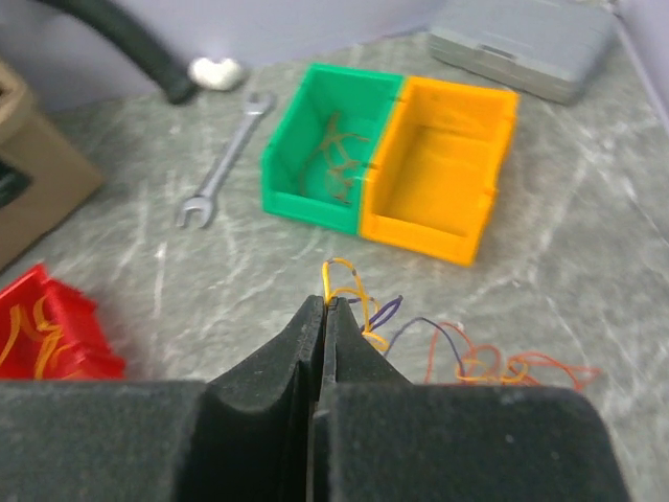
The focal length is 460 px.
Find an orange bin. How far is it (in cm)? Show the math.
Position in the image: (432, 173)
Opposite edges: (413, 250), (458, 84)
Span in the image = √((458 − 413)² + (250 − 84)²) = 172 px
Actual span ≈ 18.5 cm
Depth = focal length × actual span / span in the image = 460 × 18.5 / 172 = 49.5 cm
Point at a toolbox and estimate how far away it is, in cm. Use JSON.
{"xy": [4, 178], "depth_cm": 45.4}
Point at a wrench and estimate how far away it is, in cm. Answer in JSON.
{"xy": [259, 101], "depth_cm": 63.4}
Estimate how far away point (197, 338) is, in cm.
50.4
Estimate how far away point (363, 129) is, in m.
0.572
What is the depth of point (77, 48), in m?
0.626
